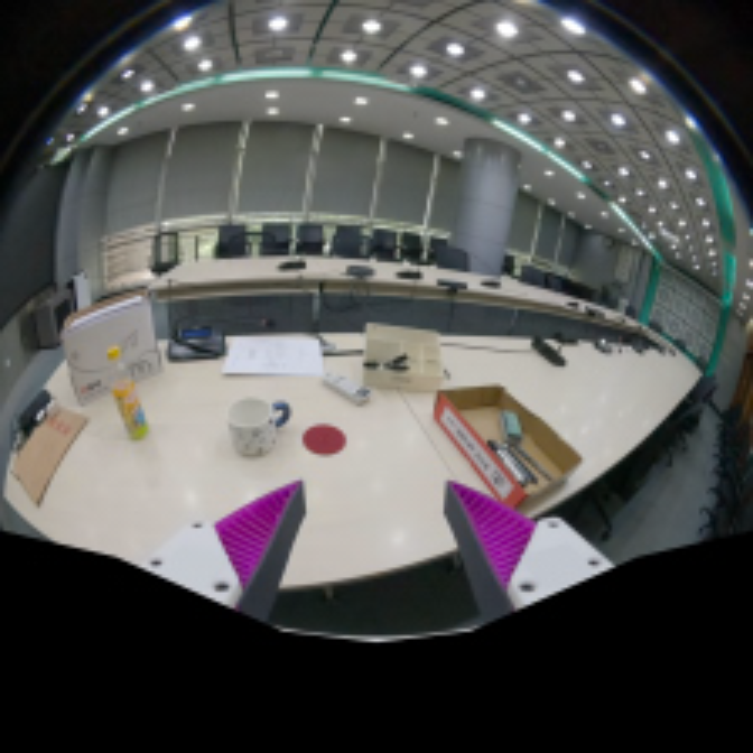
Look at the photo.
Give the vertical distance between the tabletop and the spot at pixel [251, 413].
Approximately 4.8 cm

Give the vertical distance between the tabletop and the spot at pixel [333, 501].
Approximately 0.0 cm

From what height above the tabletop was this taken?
Approximately 43.0 cm

